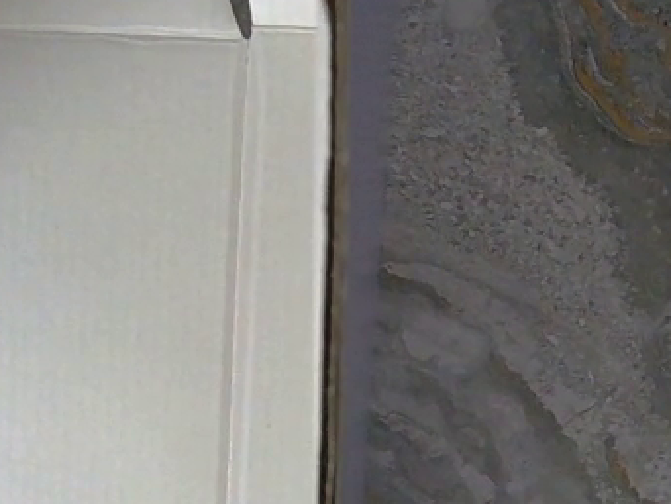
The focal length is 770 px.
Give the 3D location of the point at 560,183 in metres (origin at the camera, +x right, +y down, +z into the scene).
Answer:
(0.062, -0.019, 0.215)

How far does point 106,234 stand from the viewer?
0.221 metres

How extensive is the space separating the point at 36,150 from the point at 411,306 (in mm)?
117

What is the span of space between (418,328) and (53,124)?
0.394ft

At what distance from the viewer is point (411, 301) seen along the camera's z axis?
0.717ft

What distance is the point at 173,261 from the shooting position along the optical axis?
221mm

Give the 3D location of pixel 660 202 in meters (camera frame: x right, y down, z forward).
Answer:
(0.090, -0.013, 0.215)

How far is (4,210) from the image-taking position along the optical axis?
0.728 ft

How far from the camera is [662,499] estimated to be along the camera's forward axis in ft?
0.715

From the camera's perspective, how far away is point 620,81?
214mm

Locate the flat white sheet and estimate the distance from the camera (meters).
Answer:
(8, 265), 0.223 meters

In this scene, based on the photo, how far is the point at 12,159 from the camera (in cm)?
22.1

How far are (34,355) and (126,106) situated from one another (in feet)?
0.256

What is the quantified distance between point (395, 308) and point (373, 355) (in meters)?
0.015

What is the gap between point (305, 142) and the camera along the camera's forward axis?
0.218 metres
